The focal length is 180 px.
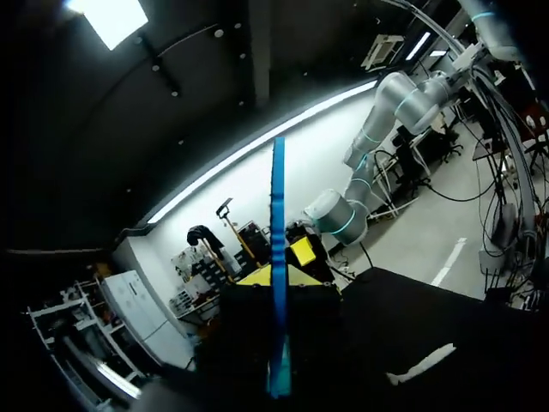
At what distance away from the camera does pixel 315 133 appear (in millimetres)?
3459

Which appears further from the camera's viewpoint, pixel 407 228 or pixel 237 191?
pixel 237 191

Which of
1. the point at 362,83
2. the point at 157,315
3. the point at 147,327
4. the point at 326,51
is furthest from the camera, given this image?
the point at 362,83

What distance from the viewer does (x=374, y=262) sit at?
78.09 inches

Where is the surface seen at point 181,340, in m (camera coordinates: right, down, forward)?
(-1.736, 2.471, 2.151)

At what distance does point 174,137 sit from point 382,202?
13.713 feet

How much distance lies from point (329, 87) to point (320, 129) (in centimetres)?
109.7

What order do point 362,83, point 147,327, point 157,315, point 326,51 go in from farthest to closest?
point 362,83, point 326,51, point 157,315, point 147,327

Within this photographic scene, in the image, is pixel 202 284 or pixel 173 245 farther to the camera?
pixel 173 245

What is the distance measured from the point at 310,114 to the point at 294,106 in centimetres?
37.6

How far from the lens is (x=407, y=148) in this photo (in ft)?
8.18

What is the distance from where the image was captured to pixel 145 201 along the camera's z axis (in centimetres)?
297.8

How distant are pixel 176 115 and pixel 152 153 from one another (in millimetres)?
882

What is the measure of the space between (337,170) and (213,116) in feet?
8.47

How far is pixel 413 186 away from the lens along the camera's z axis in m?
2.87

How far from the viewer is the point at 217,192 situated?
3263 millimetres

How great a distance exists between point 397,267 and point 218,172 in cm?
325.8

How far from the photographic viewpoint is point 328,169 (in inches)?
132.19

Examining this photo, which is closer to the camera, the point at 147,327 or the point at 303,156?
the point at 147,327

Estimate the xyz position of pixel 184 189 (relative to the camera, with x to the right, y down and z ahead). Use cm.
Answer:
(-170.5, -22.7, 293.8)

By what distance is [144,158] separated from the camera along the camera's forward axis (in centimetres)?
258.4

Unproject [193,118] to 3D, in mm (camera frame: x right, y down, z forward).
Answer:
(-1477, -1452, 2642)

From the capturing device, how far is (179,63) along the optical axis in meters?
1.57
